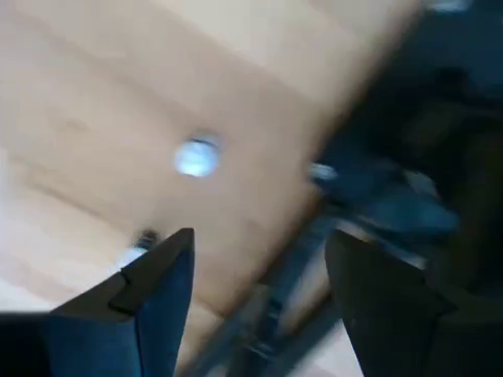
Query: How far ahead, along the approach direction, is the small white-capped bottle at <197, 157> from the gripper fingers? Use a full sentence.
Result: Projected onto the approach axis, the distance from the fingertips to the small white-capped bottle at <197, 157> comes to 95mm.
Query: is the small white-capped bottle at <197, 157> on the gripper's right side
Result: nope
